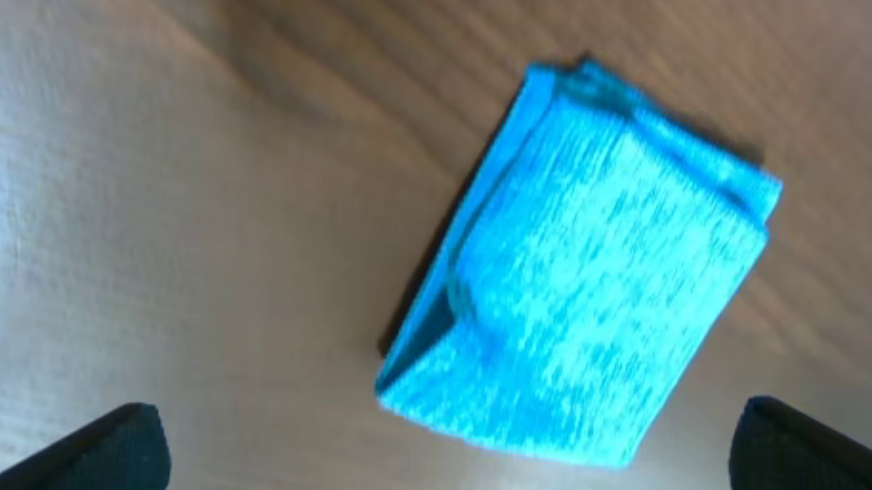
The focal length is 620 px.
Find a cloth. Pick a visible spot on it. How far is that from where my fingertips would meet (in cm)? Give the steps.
Where the fingertips would meet: at (431, 430), depth ≈ 9.5 cm
Cloth: at (605, 239), depth ≈ 25.0 cm
Ahead = object depth − fingertip depth = 25.0 − 9.5 = 15.5 cm
Right of the fingertips ≈ 6.8 cm
Down from the fingertips ≈ -2.2 cm
Distance = √(ahead² + right² + down²) = √(15.5² + 6.8² + (-2.2)²) = 17.1 cm
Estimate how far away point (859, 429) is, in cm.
49.3
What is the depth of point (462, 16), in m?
0.22
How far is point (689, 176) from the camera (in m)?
0.26
